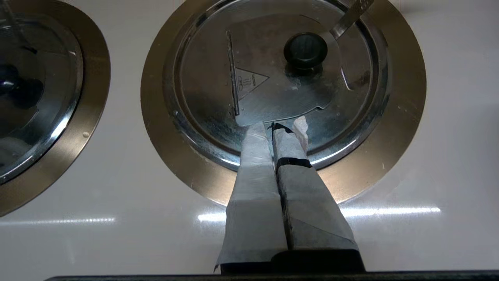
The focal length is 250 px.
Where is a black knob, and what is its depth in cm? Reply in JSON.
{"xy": [305, 48], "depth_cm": 25.1}
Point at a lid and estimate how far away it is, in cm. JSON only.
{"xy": [40, 67], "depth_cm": 29.8}
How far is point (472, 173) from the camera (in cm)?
22.3
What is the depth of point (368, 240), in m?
0.216
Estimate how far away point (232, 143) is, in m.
0.248
